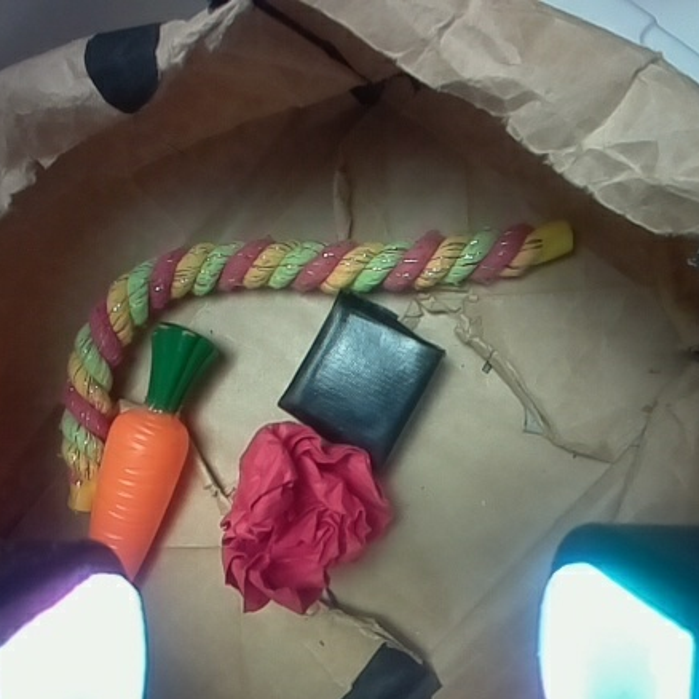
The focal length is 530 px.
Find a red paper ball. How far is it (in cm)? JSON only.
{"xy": [304, 514], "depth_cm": 16.4}
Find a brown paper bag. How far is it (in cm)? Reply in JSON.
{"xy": [602, 128], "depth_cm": 9.2}
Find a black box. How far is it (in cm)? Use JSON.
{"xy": [363, 374], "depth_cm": 17.8}
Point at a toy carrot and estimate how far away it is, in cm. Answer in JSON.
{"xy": [138, 471], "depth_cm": 18.9}
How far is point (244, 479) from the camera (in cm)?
16.6
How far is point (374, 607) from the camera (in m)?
0.192
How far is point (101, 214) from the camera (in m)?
0.185
